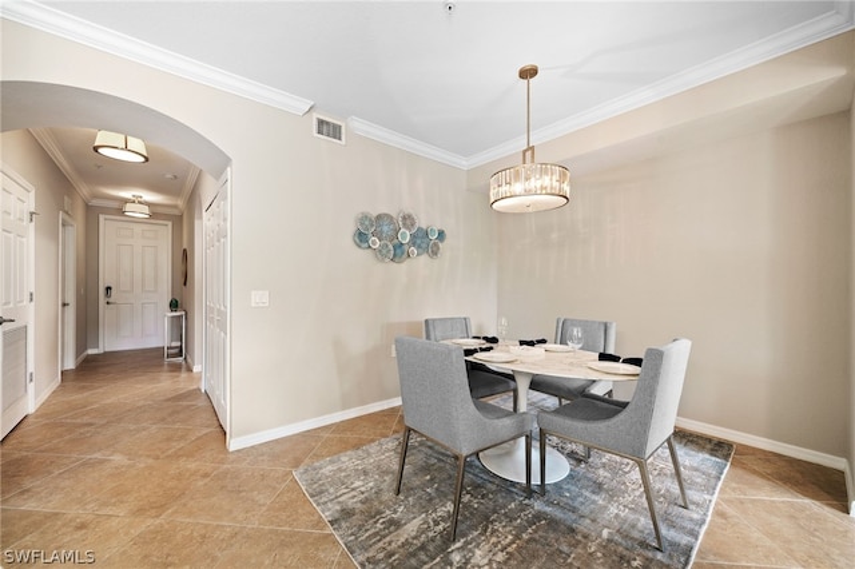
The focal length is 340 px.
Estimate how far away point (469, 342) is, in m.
2.682
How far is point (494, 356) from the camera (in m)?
2.066
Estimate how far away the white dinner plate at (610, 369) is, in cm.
183.9
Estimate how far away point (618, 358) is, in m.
2.041
